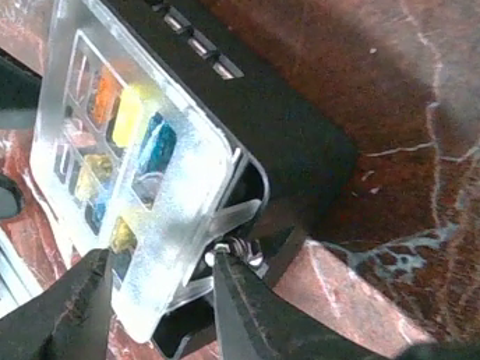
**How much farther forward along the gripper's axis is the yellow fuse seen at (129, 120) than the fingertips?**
about 3.1 centimetres

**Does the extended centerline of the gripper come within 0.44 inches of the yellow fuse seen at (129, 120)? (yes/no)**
no

